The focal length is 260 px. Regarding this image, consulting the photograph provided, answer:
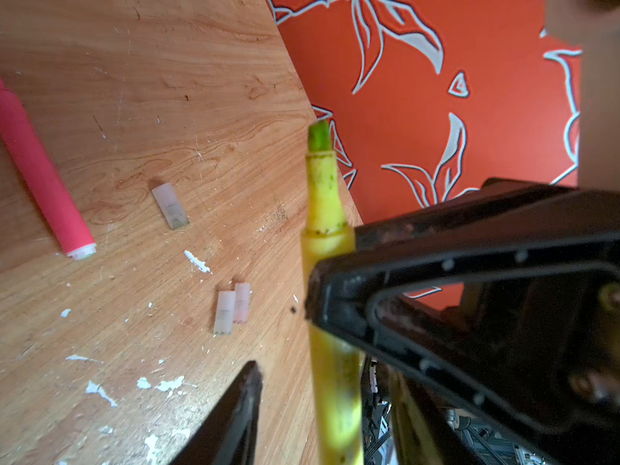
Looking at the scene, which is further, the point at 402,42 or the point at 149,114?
the point at 402,42

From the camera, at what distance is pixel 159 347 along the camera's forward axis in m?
0.20

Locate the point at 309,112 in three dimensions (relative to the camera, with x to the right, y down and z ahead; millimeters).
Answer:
(1, -217, 497)

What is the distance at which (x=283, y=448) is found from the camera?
27.3cm

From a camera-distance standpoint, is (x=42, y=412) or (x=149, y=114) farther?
(x=149, y=114)

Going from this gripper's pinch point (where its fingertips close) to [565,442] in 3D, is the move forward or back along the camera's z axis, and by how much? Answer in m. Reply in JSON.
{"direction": "back", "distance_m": 0.035}

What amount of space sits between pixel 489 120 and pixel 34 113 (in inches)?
24.17

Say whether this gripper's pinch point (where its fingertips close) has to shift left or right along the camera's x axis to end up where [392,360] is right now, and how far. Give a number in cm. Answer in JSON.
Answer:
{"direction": "right", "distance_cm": 1.7}

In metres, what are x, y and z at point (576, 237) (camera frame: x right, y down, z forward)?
(0.053, 0.001, 0.050)

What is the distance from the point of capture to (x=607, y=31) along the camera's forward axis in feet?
0.21

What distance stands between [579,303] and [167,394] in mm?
240

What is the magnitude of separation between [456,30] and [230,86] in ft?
1.32

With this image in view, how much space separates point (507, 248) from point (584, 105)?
7.1 cm

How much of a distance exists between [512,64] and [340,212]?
1.843 feet

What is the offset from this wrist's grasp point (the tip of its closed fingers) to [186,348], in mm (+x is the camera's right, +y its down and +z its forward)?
(-103, 40, 124)

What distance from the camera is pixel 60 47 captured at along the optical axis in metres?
0.19

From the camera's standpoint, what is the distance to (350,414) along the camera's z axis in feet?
0.27

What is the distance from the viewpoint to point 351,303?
0.06 m

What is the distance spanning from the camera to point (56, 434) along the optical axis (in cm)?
15.4

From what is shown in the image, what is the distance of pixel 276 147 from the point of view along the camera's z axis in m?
0.39

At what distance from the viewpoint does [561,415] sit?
6.0 cm

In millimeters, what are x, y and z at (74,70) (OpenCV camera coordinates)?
(-175, -113, 198)

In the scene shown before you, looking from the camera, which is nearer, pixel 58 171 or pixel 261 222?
pixel 58 171

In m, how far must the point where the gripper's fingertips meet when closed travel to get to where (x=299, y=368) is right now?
0.24

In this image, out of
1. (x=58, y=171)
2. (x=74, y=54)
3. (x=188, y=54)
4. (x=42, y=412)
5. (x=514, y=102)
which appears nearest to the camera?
(x=42, y=412)

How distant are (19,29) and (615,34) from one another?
307 mm

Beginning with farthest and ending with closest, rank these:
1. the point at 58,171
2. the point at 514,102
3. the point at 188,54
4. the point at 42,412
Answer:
the point at 514,102 → the point at 188,54 → the point at 58,171 → the point at 42,412
